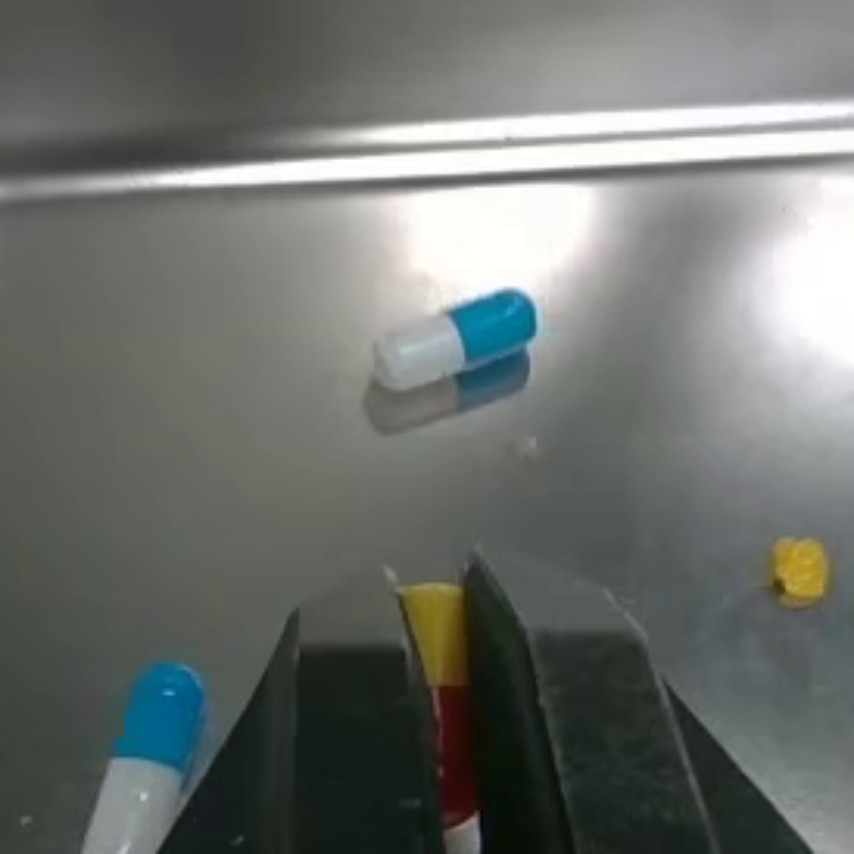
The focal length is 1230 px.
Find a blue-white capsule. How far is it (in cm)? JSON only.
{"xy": [494, 328], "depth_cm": 14.0}
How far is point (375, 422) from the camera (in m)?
0.14
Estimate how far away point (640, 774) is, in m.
0.07
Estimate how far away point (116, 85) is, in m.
0.15
